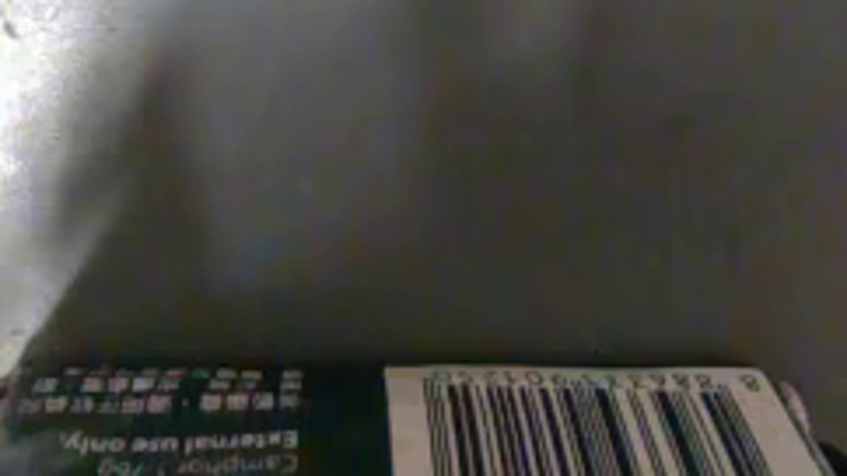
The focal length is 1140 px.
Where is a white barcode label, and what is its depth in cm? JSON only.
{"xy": [596, 460], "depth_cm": 7.5}
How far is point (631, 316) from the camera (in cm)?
9.0
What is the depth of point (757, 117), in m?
0.085
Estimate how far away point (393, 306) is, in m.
0.088
